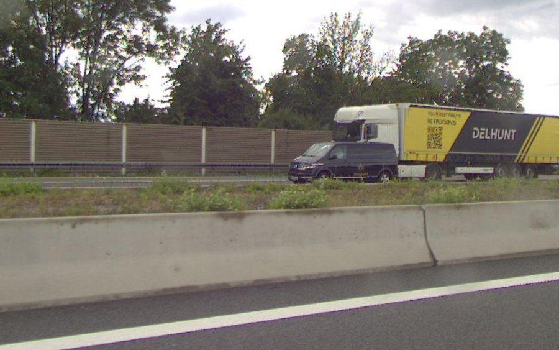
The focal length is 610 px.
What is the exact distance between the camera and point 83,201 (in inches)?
304

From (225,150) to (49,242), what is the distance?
105ft

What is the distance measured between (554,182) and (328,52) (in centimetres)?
3540

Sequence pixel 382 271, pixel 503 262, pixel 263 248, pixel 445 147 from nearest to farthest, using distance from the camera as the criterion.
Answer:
1. pixel 263 248
2. pixel 382 271
3. pixel 503 262
4. pixel 445 147

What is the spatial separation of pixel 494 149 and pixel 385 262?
99.8 feet

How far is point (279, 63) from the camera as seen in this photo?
52.0 metres

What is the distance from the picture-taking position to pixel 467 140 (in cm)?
3533

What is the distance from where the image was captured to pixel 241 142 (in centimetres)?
3853

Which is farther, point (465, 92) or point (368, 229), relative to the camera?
point (465, 92)

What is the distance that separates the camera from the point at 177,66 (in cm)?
3982

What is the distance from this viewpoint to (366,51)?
52.2 m

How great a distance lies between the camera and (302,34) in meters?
49.3

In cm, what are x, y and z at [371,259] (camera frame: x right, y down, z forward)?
(116, 103, 797)

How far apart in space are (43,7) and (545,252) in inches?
1280

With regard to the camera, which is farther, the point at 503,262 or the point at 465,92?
the point at 465,92

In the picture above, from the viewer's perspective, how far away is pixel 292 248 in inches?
293

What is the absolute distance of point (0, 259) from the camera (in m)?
5.60

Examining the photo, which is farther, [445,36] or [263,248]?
[445,36]

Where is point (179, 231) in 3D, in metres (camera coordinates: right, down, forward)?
(-1.09, 0.58, 6.58)

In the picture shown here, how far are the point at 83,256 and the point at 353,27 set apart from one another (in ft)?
147

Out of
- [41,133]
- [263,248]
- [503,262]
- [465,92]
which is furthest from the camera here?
[465,92]

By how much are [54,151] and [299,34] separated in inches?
943

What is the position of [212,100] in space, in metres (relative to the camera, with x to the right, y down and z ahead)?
(-4.57, -4.88, 41.14)
